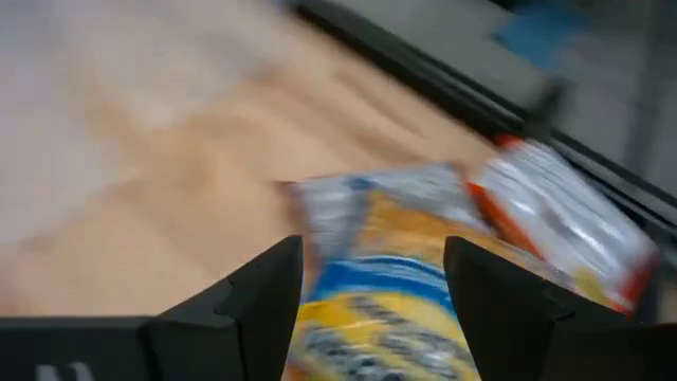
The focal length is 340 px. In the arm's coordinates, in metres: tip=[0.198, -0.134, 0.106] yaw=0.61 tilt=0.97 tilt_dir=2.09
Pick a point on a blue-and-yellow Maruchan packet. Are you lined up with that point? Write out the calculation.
Blue-and-yellow Maruchan packet: at (363, 292)
Spot straight below the gripper: (343, 317)
Error right in the image ≈ 0.010 m
Error up in the image ≈ 0.013 m
Image right, in the arm's axes = (cos(yaw), sin(yaw)) = (cos(0.61), sin(0.61)) = (0.820, 0.573)
Image up, in the arm's axes = (-sin(yaw), cos(yaw)) = (-0.573, 0.820)
Move = error right × image right + error up × image up = 0.010 × (0.820, 0.573) + 0.013 × (-0.573, 0.820) = (0.001, 0.016) m
Target = tip + move = (0.198, -0.134) + (0.001, 0.016) = (0.199, -0.118) m
Length of the move = √(0.001² + 0.016²) = 0.016 m
Lined up (within 0.02 m)? 0.016 < 0.02, so yes
